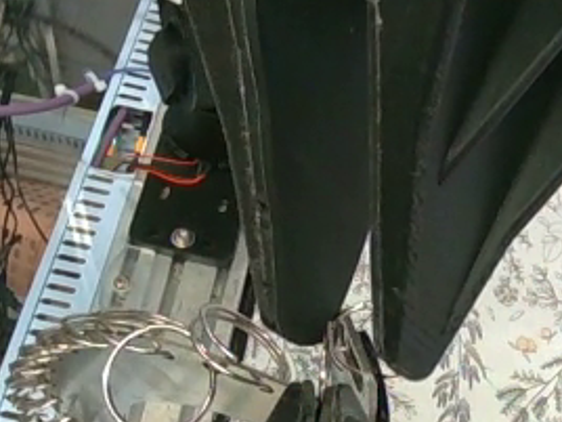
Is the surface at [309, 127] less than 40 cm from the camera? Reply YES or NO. YES.
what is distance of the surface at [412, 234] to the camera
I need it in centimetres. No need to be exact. 13
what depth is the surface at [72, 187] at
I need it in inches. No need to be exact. 22
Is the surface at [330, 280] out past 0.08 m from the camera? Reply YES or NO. YES.
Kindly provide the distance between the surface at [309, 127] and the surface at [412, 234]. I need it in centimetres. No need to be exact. 3
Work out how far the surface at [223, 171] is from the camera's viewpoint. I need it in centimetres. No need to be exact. 58
